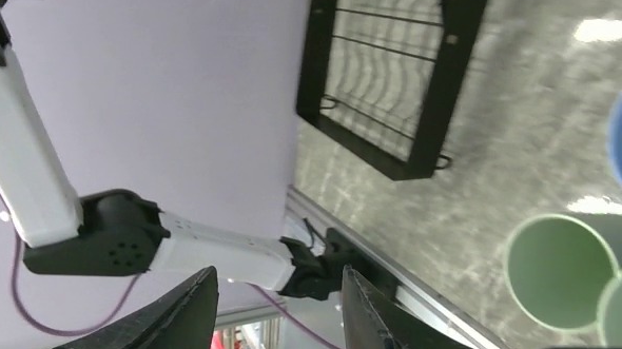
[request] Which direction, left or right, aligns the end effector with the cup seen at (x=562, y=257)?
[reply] right
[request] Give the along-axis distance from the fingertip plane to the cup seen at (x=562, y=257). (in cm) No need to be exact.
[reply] 10
